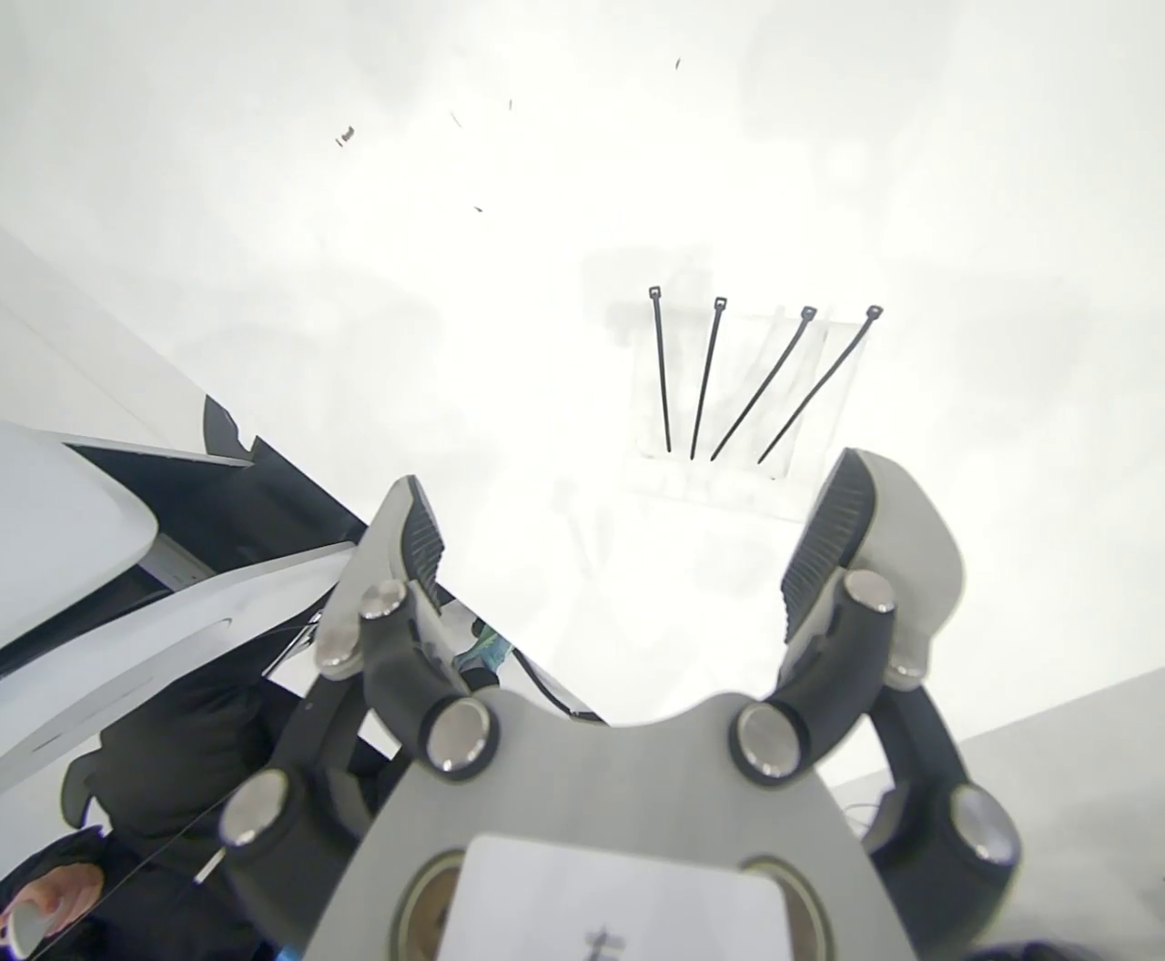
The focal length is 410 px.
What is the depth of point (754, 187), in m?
0.18
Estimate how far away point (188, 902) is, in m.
0.60
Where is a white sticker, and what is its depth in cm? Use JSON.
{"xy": [528, 899], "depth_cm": 4.3}
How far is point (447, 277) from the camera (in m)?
0.23
